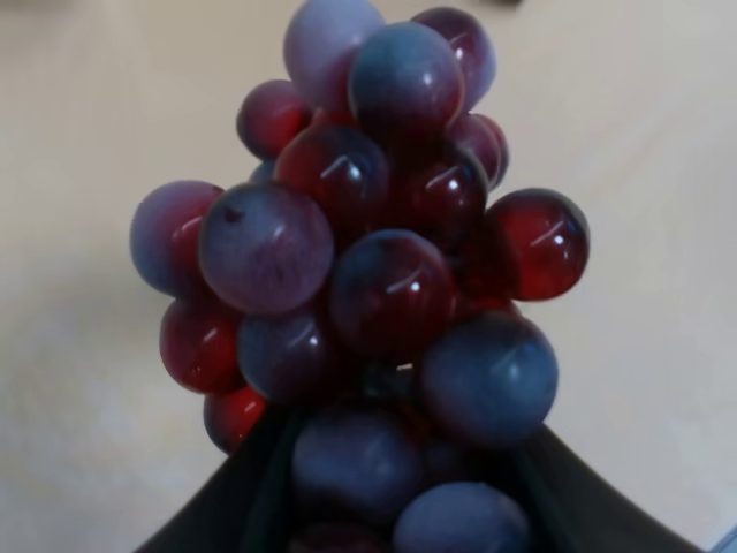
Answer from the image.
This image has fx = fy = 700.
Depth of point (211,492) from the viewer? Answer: 9 cm
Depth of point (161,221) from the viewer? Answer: 11 cm
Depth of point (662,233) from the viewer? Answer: 35 cm
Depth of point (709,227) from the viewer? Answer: 35 cm
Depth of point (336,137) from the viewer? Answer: 10 cm
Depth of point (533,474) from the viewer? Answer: 9 cm
